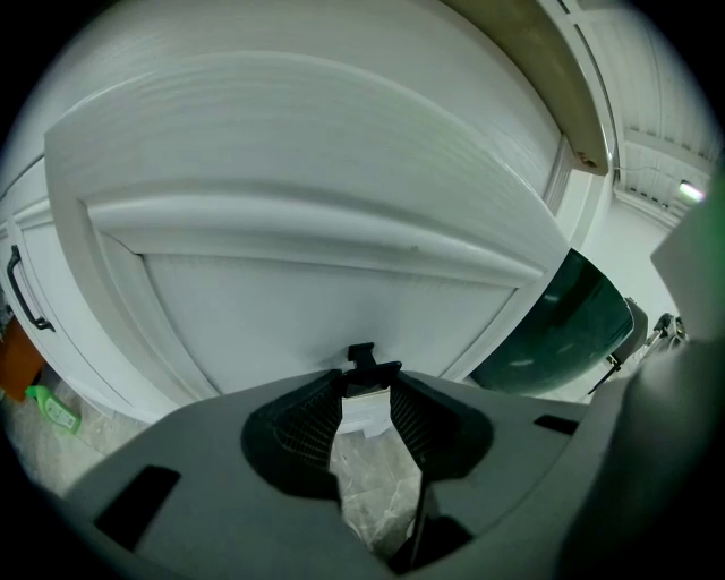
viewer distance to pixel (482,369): 65 cm.
